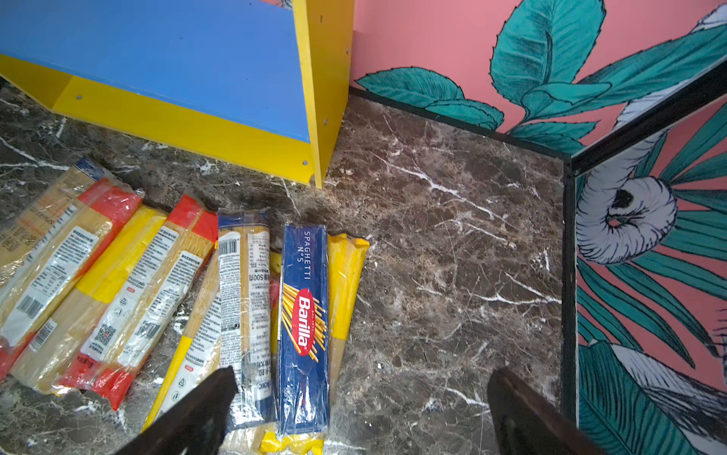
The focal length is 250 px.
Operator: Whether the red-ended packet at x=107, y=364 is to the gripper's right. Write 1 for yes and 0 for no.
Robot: 0
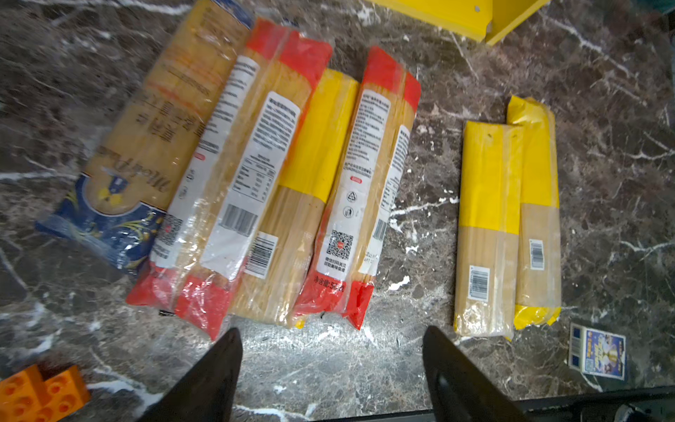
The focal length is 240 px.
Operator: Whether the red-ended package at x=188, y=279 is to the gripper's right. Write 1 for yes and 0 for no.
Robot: 0
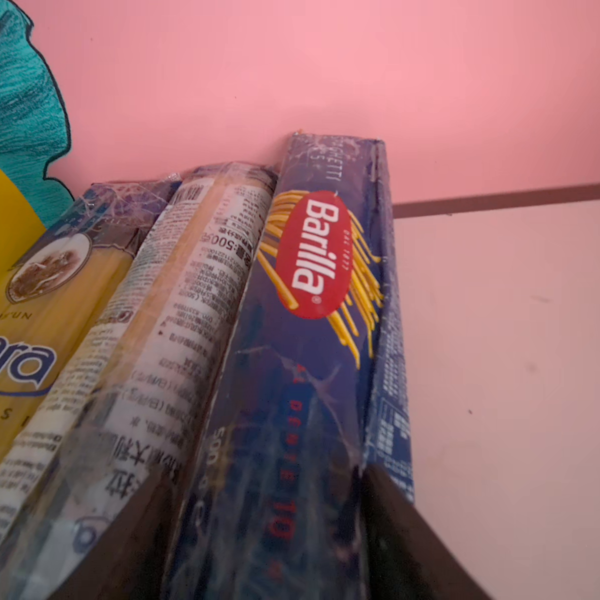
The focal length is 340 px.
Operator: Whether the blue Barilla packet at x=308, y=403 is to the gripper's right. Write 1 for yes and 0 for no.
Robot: 1
